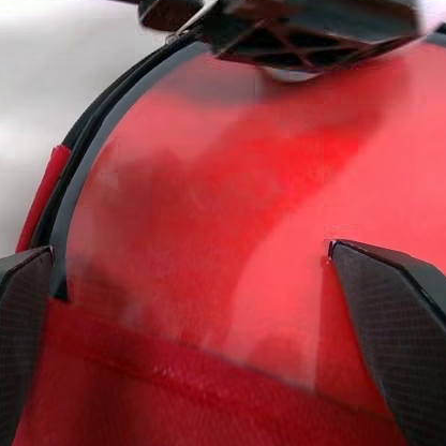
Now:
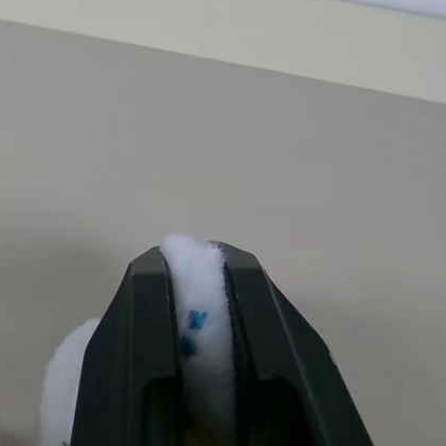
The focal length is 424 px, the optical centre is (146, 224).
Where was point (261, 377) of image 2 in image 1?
on the gripper
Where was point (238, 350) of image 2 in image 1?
on the gripper
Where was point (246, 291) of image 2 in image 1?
on the gripper
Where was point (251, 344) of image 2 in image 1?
on the gripper
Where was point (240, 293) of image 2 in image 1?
on the gripper
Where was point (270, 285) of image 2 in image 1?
on the gripper
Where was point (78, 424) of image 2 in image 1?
on the gripper
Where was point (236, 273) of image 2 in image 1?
on the gripper
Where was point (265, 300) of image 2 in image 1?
on the gripper
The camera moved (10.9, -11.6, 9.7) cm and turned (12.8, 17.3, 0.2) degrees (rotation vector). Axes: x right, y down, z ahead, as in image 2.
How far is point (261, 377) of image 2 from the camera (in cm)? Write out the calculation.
In image 1: it moves with the camera, so can't triangulate
Depth by eye: about 5.8 cm
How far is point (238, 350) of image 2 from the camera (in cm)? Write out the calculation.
In image 1: it moves with the camera, so can't triangulate
Depth by eye: about 6.5 cm
